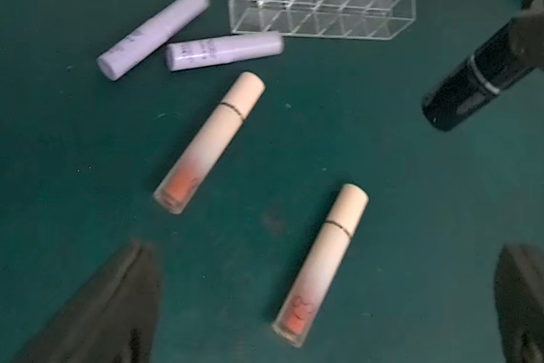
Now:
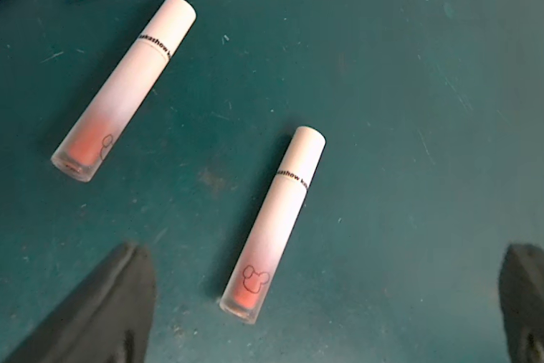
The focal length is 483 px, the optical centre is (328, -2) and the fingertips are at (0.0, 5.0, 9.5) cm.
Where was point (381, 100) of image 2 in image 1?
[424, 166]
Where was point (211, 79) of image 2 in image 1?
[274, 140]
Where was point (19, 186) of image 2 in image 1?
[132, 213]
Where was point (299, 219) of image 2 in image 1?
[343, 264]
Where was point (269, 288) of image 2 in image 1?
[314, 318]
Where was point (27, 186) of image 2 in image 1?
[137, 214]
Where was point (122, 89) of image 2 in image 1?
[205, 143]
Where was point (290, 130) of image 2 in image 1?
[338, 187]
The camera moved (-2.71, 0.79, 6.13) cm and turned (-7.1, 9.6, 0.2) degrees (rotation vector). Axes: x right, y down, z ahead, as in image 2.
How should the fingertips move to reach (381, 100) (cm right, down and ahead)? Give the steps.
In image 1: (424, 166)
Lens distortion: small
With the camera's turn undone = (424, 166) rotated by (7.1, -9.6, -0.2) degrees = (340, 99)
Parallax in x = 340 − 381 = -41 px
Pixels from centre = 340 − 328 = 12 px
Depth = (focal length × move right − pixels from centre × move ahead) ÷ parallax = (483 × (-2.71) − 12 × 6.13) ÷ (-41) = (-1308.93 − 73.56) ÷ (-41) = -1382.49 ÷ (-41) = 33.7 cm
Right of the camera ≈ 3.7 cm
Down from the camera ≈ 6.7 cm
From the fingertips = (right, down, depth) − fingertips = (3.7, 6.7, 33.7) − (0.0, 5.0, 9.5) = (3.7, 1.7, 24.2) cm
Is that point where the fingertips would close? no
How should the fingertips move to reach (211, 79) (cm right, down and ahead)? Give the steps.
In image 1: (274, 140)
Lens distortion: small
With the camera's turn undone = (274, 140) rotated by (7.1, -9.6, -0.2) degrees = (193, 81)
Parallax in x = 193 − 211 = -18 px
Pixels from centre = 193 − 328 = -135 px
Depth = (focal length × move right − pixels from centre × move ahead) ÷ parallax = (483 × (-2.71) − (-135) × 6.13) ÷ (-18) = (-1308.93 − (-827.55)) ÷ (-18) = -481.38 ÷ (-18) = 26.7 cm
Right of the camera ≈ -6.5 cm
Down from the camera ≈ 4.2 cm
From the fingertips = (right, down, depth) − fingertips = (-6.5, 4.2, 26.7) − (0.0, 5.0, 9.5) = (-6.5, -0.8, 17.2) cm
Is that point where the fingertips would close? no
